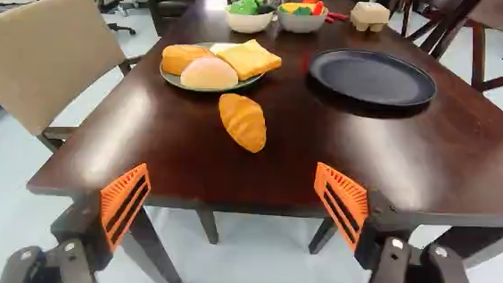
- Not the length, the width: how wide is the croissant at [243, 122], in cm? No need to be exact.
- 7 cm
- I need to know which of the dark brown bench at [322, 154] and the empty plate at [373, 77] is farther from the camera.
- The empty plate
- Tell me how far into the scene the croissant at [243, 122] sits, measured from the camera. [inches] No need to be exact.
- 13 in
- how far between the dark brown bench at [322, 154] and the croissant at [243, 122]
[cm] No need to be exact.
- 13 cm
